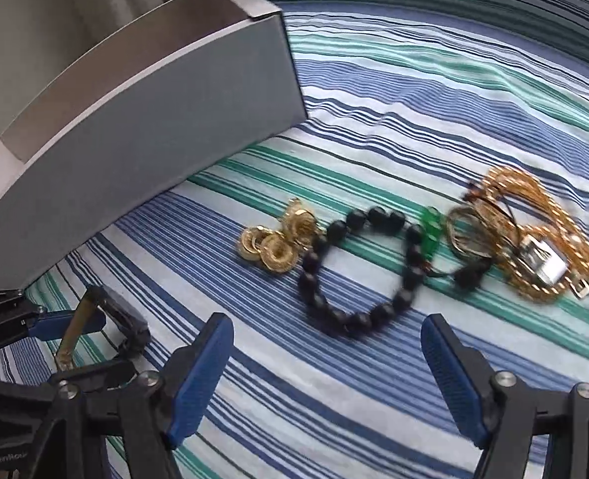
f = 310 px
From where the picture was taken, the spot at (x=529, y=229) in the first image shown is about 6 inches away.
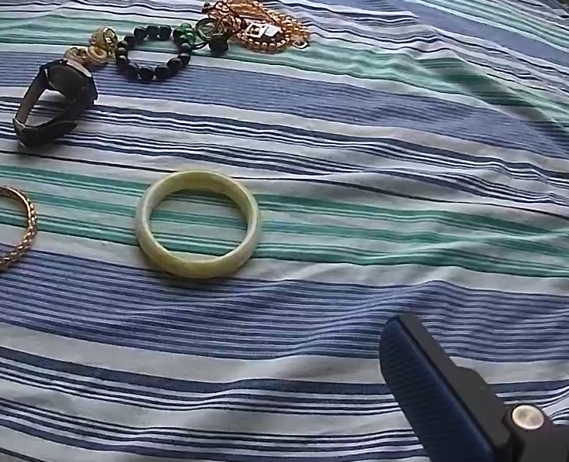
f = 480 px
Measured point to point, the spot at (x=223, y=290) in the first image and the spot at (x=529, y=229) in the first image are 7 inches apart.
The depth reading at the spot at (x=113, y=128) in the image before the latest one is 7 inches.
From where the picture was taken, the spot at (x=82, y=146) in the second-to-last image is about 7 inches away.
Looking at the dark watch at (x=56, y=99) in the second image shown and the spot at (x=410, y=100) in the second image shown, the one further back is the spot at (x=410, y=100) in the second image shown.
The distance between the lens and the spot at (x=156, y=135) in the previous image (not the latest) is 8 inches.
